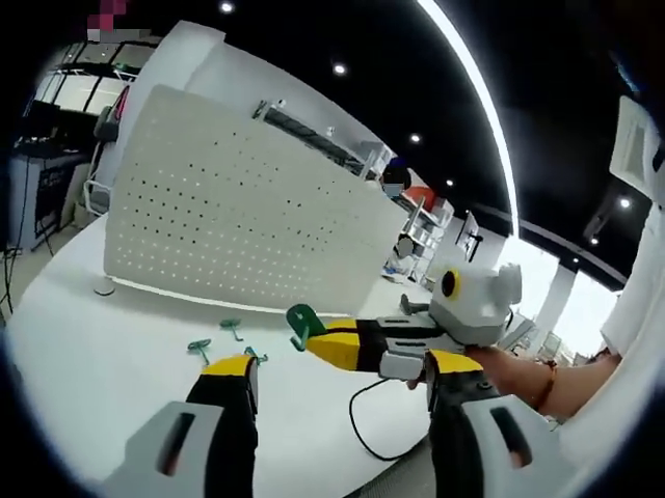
What depth would a depth sensor at the camera report for the white perforated pegboard panel near <235, 223>? Roughly is fine. -> 0.4m
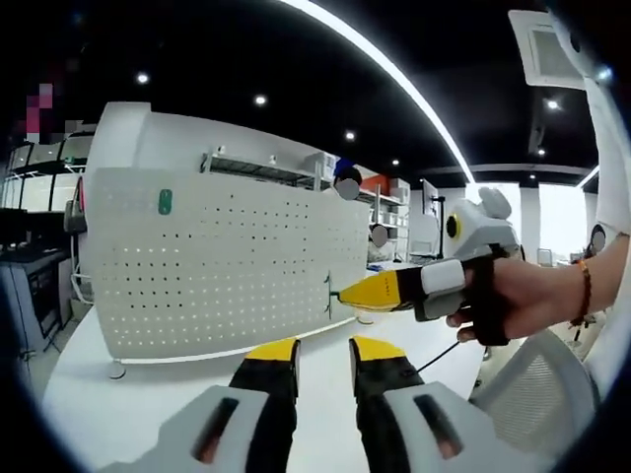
What depth would a depth sensor at the camera report for the upright white perforated mounting plate near <222, 261>? Roughly is fine. -> 0.4m
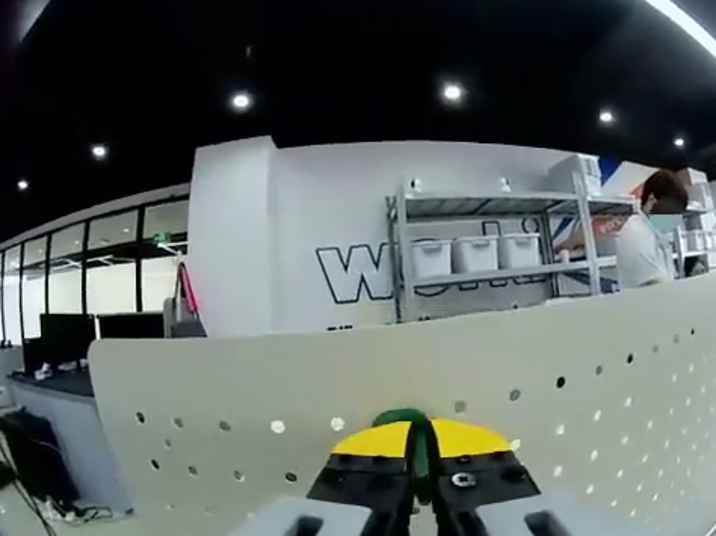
What depth would a depth sensor at the camera report for the point at <320, 231>? Roughly is fine. -> 2.6m
